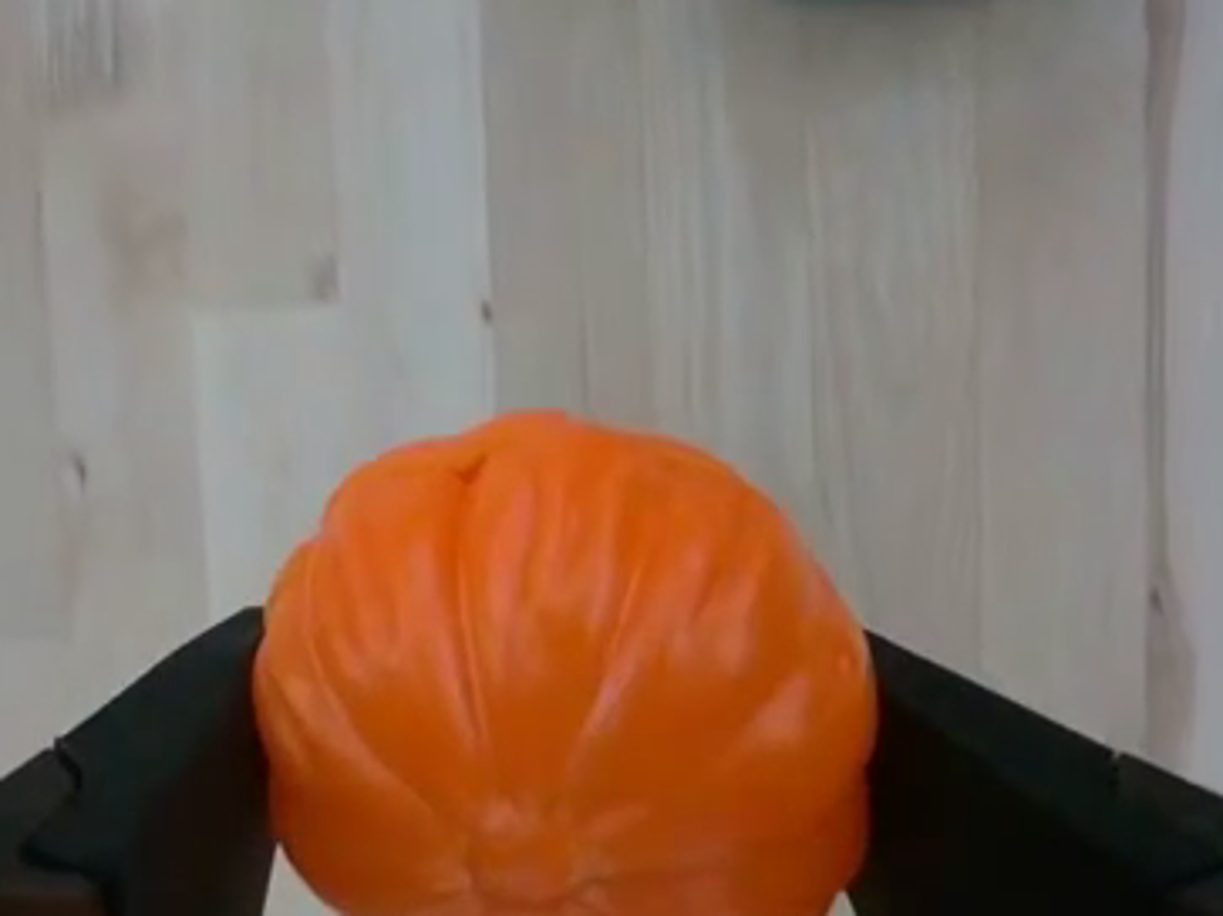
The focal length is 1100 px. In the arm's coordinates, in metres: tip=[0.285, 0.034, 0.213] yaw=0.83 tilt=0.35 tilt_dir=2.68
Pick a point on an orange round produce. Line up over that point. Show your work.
Orange round produce: at (557, 725)
Where the gripper would land: (567, 676)
Error right in the image ~ 0.001 m
Error up in the image ~ 0.004 m
Image right, in the arm's axes = (cos(yaw), sin(yaw)) = (cos(0.83), sin(0.83)) = (0.675, 0.738)
Image up, in the arm's axes = (-sin(yaw), cos(yaw)) = (-0.738, 0.675)
Move = error right * image right + error up * image up = 0.001 * (0.675, 0.738) + 0.004 * (-0.738, 0.675) = (-0.002, 0.003) m
Target = tip + move = (0.285, 0.034) + (-0.002, 0.003) = (0.283, 0.037) m
Distance to move = sqrt((-0.002)**2 + 0.003**2) = 0.004 m
Lined up before the move (within 0.02 m)? 0.004 < 0.02, so yes
